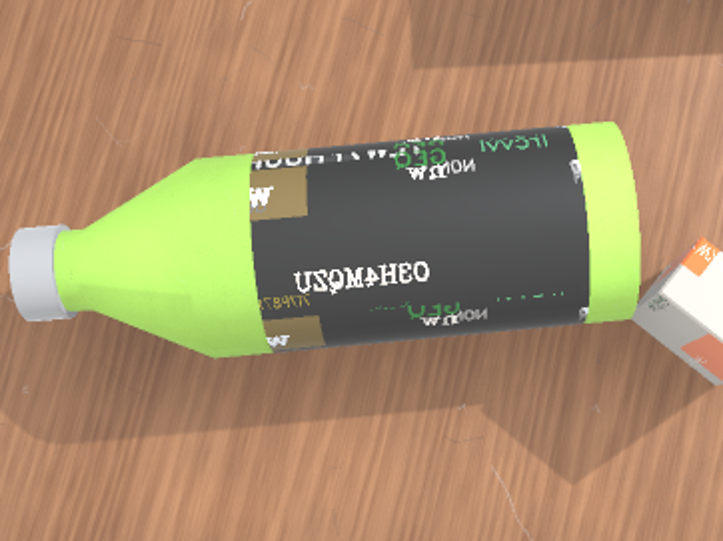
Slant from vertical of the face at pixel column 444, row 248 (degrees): 72
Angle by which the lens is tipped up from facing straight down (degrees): 11
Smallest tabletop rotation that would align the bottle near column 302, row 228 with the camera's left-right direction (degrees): 5
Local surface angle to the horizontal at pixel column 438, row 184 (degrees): 18
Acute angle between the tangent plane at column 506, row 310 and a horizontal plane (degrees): 62
